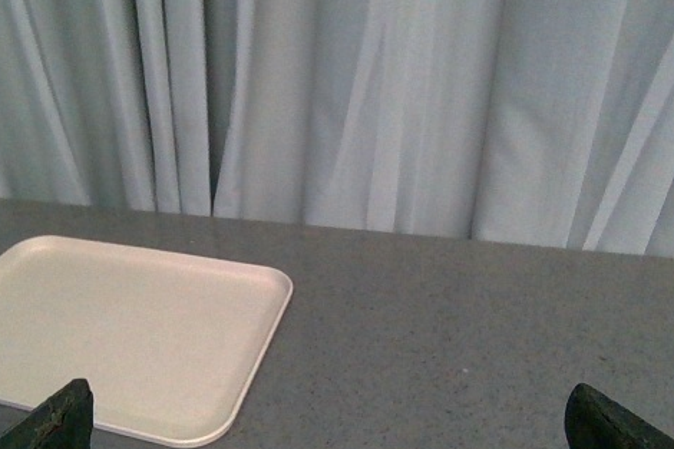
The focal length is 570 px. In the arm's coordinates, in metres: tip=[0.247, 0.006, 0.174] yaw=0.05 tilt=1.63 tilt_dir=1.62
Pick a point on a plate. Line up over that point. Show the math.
Plate: at (98, 327)
Going straight down, the gripper lands: below the image
Offset right in the image ≈ -0.177 m
Offset up in the image ≈ 0.349 m
Image right, in the arm's axes = (cos(yaw), sin(yaw)) = (cos(0.05), sin(0.05)) = (0.999, 0.050)
Image up, in the arm's axes = (-sin(yaw), cos(yaw)) = (-0.050, 0.999)
Move = offset right × image right + offset up × image up = -0.177 × (0.999, 0.050) + 0.349 × (-0.050, 0.999) = (-0.194, 0.340) m
New position = tip + move = (0.247, 0.006) + (-0.194, 0.340) = (0.053, 0.346) m
Length of the move = √((-0.194)² + 0.340²) = 0.391 m
Lined up before moving (within 0.02 m)? 0.391 ≥ 0.02, so no
